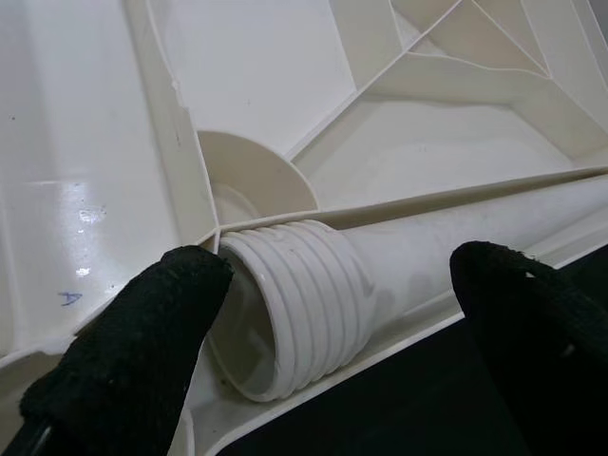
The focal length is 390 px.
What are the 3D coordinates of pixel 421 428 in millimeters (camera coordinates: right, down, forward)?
(53, 94, 180)

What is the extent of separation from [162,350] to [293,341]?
39mm

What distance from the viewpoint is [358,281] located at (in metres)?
0.112

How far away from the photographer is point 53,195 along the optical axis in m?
0.112

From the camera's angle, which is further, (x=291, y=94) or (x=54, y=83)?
(x=291, y=94)

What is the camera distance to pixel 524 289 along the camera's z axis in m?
0.070

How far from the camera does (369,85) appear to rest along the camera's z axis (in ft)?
0.597

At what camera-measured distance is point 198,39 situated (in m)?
0.150

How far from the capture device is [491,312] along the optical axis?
0.079 metres

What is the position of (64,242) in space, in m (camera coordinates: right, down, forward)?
(-0.070, 0.004, 0.109)

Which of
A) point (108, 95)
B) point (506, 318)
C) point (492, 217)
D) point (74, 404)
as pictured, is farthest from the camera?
point (492, 217)

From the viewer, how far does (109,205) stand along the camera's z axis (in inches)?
4.71

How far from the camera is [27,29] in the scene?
0.122 m

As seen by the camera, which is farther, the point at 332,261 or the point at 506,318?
the point at 332,261

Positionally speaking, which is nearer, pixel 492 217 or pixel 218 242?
pixel 218 242

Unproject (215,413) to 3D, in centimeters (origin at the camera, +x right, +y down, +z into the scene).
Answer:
(-2.7, 5.4, 11.2)

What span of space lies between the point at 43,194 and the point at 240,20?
108 millimetres

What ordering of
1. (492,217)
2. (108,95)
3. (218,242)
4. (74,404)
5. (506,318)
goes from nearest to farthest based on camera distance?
1. (74,404)
2. (506,318)
3. (218,242)
4. (108,95)
5. (492,217)

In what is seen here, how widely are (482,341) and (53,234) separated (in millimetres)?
116

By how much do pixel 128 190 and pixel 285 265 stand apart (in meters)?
0.061

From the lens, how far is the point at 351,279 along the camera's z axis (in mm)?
110

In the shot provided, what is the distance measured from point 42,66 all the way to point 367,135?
0.129 meters

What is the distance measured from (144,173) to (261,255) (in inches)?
2.25
